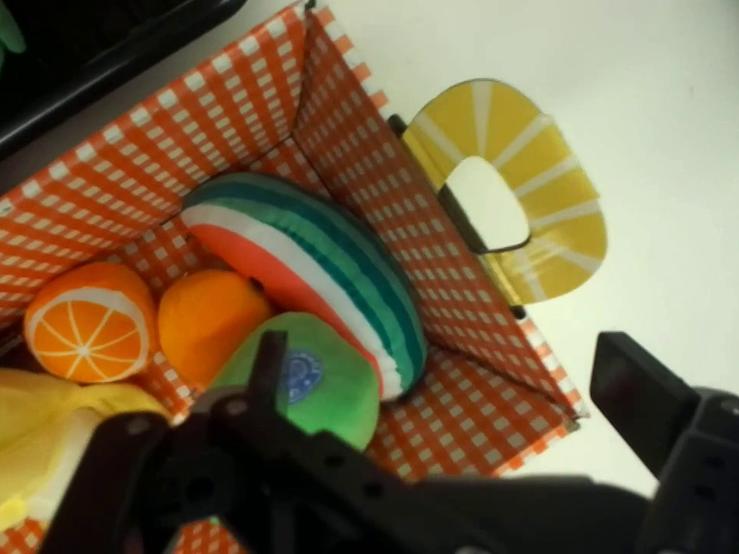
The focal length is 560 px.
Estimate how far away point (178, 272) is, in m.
0.28
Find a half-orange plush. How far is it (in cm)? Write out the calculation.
Location: (90, 326)
Endpoints: (83, 265), (96, 383)
Size in pixels = √((96 − 83)² + (383 − 265)²) = 119 px
Actual size ≈ 5.2 cm
Distance from the camera = focal length × actual size ÷ size in pixels = 560 × 5.2 ÷ 119 = 24.5 cm
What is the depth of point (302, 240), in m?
0.22
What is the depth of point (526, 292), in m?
0.19
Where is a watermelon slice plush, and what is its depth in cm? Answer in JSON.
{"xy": [326, 270], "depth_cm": 21.8}
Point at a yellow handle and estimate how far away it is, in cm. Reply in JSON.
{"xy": [556, 201], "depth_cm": 18.4}
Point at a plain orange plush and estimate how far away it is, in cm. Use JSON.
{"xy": [214, 318], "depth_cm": 23.1}
